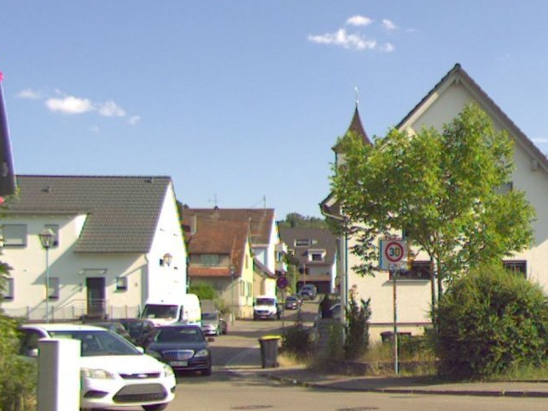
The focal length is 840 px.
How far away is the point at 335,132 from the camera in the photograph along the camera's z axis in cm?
2392

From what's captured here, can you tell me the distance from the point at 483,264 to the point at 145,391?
8.59 m

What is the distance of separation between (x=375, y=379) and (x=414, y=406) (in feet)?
20.8

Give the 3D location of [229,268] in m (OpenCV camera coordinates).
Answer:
(-3.95, 5.81, 83.06)

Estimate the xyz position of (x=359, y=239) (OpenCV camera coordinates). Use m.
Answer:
(3.12, 1.17, 31.19)

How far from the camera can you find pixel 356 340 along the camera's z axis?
24268 mm

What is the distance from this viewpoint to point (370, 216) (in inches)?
997

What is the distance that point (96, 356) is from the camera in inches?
570

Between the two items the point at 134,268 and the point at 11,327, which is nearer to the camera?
the point at 11,327

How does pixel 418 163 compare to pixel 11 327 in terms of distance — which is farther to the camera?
pixel 418 163

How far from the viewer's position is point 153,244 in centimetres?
5499

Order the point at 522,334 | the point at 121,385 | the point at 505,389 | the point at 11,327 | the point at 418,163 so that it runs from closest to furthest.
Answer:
the point at 11,327
the point at 121,385
the point at 505,389
the point at 522,334
the point at 418,163

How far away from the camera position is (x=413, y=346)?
76.6 feet

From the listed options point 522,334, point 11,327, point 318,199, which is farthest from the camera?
point 318,199

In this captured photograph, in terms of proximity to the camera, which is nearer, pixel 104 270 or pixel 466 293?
pixel 466 293

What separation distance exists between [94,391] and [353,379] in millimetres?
7849

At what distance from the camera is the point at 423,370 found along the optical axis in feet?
68.6

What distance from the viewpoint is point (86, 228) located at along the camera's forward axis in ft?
179

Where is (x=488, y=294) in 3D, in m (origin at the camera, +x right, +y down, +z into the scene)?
(4.89, 1.92, 18.95)

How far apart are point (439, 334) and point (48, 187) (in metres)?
42.5

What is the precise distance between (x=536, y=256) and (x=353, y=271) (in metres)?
6.89

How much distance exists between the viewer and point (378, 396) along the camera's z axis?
51.4ft

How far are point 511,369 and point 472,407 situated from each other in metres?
5.81
